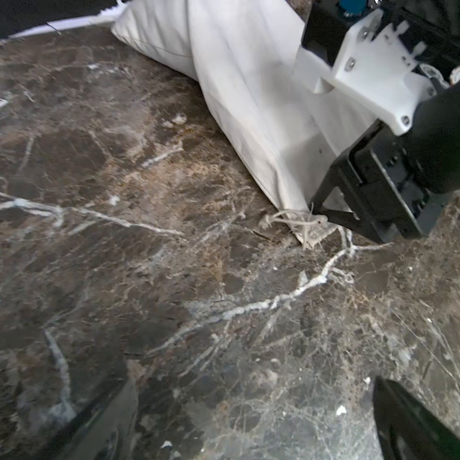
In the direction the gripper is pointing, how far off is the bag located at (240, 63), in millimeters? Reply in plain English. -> 252 millimeters.
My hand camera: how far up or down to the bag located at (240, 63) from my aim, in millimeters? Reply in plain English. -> Around 110 millimeters up, I think.
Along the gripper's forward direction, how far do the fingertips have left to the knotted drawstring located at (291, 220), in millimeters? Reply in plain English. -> 167 millimeters along the approach axis.
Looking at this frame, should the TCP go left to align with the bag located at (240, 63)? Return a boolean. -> True
